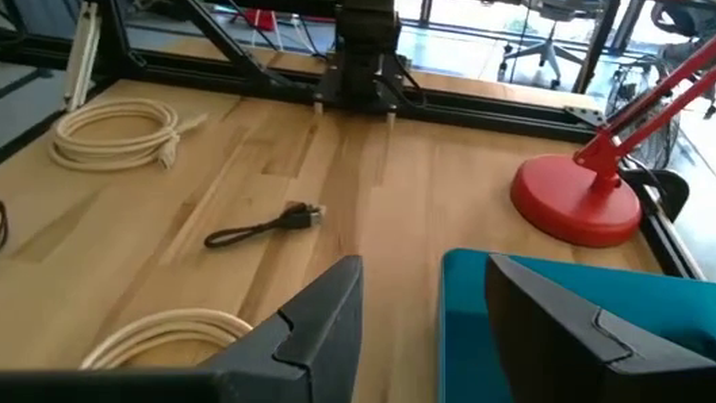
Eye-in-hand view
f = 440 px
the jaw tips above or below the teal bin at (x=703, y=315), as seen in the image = above
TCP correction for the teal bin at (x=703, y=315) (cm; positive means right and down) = (+25.8, +17.1)
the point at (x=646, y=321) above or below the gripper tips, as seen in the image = below
